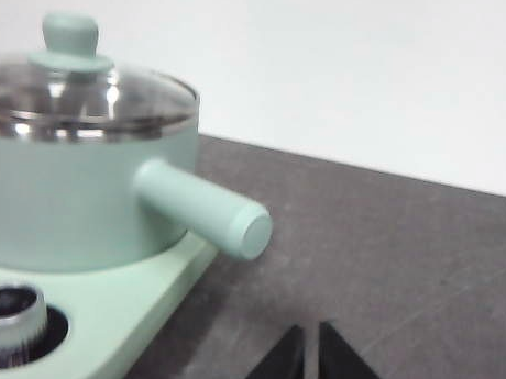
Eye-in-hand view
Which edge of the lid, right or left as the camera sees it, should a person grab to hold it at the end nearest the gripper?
right

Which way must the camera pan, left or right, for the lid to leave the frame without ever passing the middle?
right

